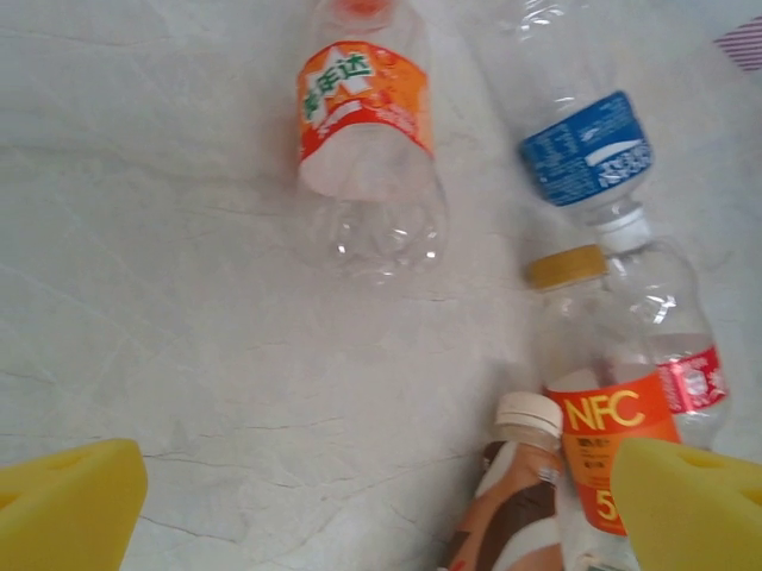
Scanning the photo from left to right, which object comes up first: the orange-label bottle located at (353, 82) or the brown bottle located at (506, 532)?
The orange-label bottle.
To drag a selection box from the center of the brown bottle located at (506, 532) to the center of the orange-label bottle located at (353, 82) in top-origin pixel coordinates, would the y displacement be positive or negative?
Negative.
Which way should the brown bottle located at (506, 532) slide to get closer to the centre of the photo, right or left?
Left.
